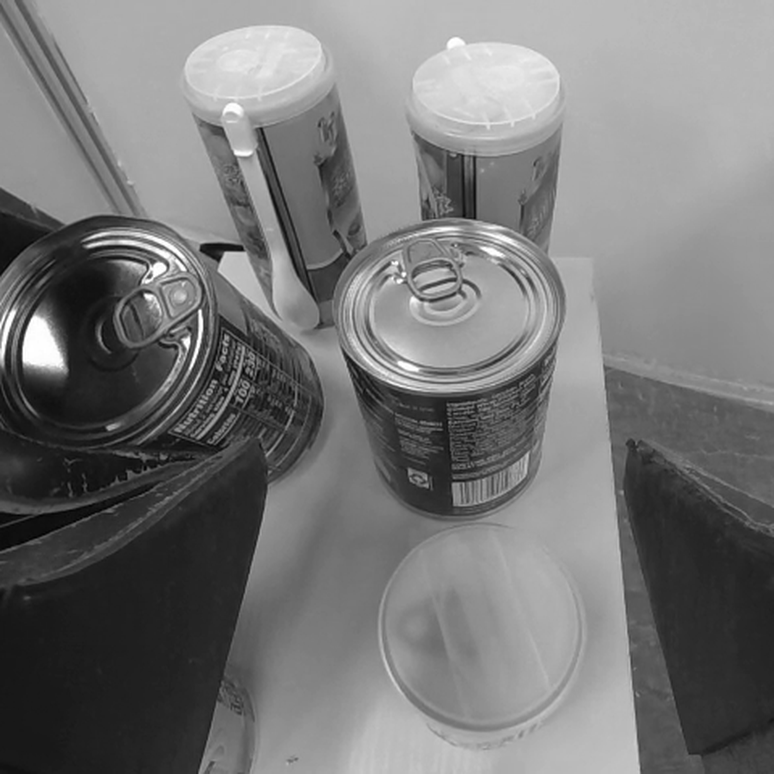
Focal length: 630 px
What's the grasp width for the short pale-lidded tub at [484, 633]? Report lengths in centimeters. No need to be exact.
7 cm
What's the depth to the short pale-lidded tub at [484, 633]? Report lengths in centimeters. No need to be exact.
20 cm
